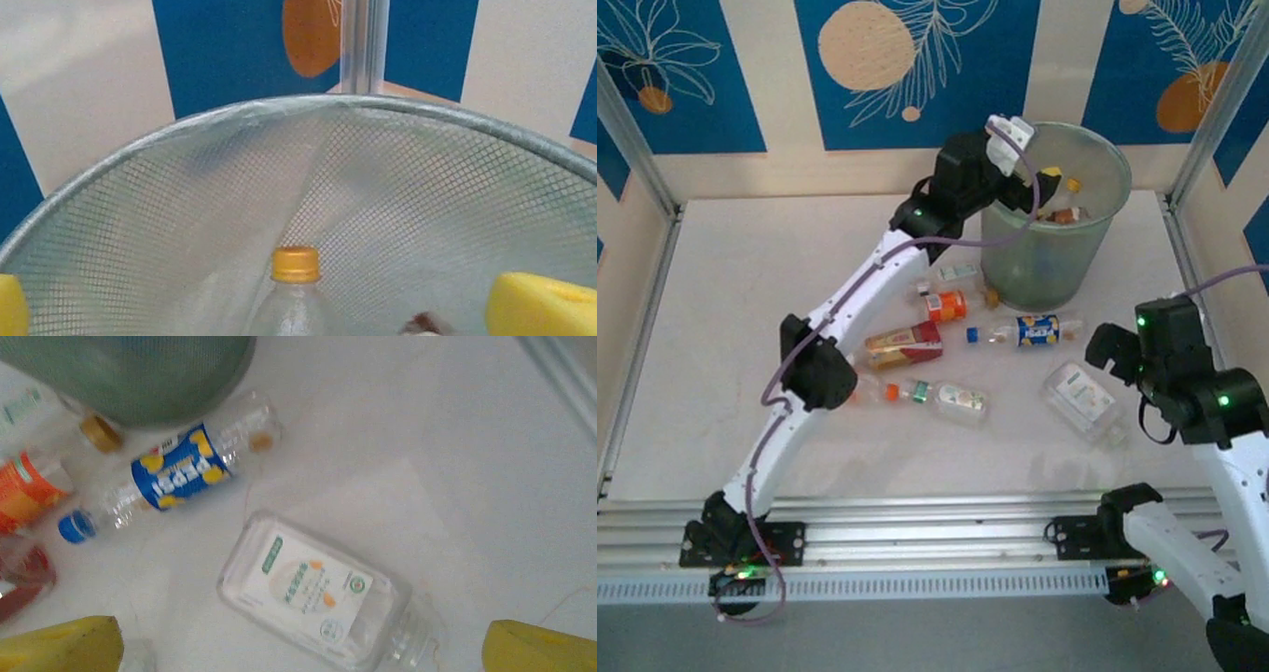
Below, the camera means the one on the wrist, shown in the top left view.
how far is the orange-capped bottle near (295,327) in front of gripper along the direction its pointing
No need to be exact. Answer in a sentence.
The orange-capped bottle near (295,327) lies ahead of the gripper tips, along the gripper axis, by 137 millimetres.
How far must the end effector travel sideways and vertically to aim directly at the orange-capped bottle near (295,327)? No need to be exact. Answer in a sentence.
You point straight at the orange-capped bottle near (295,327) after moving 27 millimetres to the right and 167 millimetres down.
To get my fingers lined up with the bin near (225,118), which way and how far do I move sideways? No need to be exact. Answer in a sentence.
The off-center distance of the bin near (225,118) from the gripper centerline is 15 millimetres to the left.
How far forward, along the gripper's axis, is the bin near (225,118) from the tips of the jaws? No need to be exact. Answer in a sentence.
The approach-axis offset between the TCP and the bin near (225,118) is 162 millimetres.
